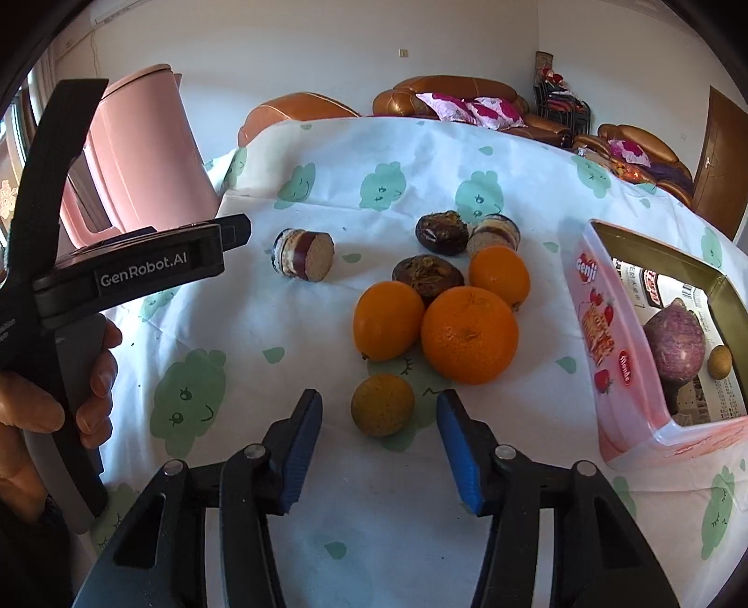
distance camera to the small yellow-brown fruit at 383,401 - 111 mm.
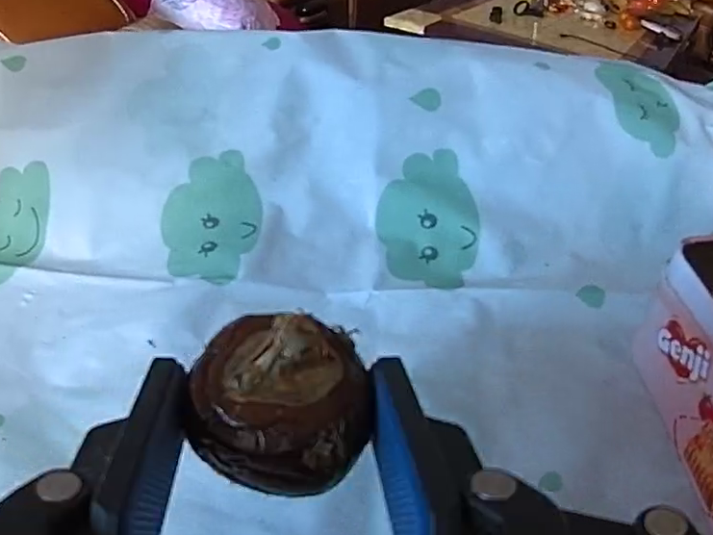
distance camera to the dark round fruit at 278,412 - 101 mm.
